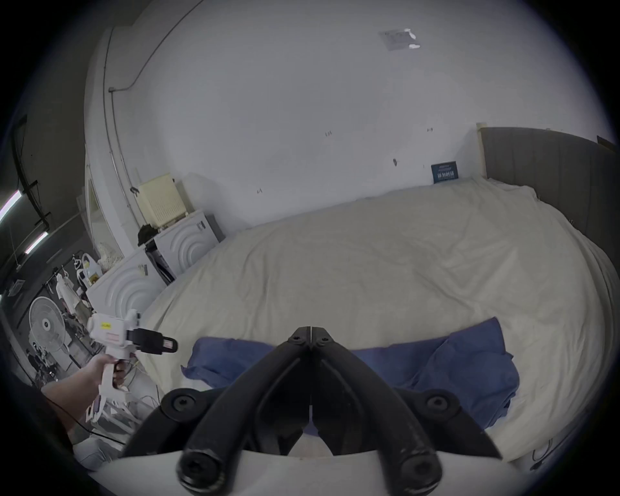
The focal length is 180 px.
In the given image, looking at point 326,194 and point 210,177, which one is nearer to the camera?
point 326,194

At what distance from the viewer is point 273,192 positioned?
1276 millimetres

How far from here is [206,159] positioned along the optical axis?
1.277 meters

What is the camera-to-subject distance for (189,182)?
1.464 metres

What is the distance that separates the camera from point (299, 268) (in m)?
0.594

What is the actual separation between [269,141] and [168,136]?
121.2 cm

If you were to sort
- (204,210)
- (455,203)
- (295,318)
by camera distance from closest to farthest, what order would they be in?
(295,318)
(455,203)
(204,210)

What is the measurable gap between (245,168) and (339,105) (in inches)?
31.28

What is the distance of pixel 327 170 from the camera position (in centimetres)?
108.7

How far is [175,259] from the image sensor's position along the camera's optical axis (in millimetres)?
1146

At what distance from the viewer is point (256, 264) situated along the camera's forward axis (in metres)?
0.736

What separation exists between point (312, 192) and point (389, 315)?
101.3 centimetres

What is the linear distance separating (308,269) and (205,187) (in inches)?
56.26

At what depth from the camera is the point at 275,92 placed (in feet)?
2.914

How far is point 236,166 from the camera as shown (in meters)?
1.247

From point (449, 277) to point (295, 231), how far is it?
726mm

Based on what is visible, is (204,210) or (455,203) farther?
(204,210)

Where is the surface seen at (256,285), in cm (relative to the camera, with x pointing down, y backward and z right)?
(12.5, -59.5, -18.1)

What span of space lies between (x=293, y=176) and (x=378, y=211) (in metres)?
0.661

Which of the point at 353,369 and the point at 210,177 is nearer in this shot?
the point at 353,369

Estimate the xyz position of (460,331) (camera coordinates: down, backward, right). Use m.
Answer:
(0.140, -0.220, 0.255)

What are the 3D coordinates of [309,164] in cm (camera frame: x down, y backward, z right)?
(-53.8, -110.1, -0.1)

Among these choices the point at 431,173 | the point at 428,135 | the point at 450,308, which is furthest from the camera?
the point at 431,173
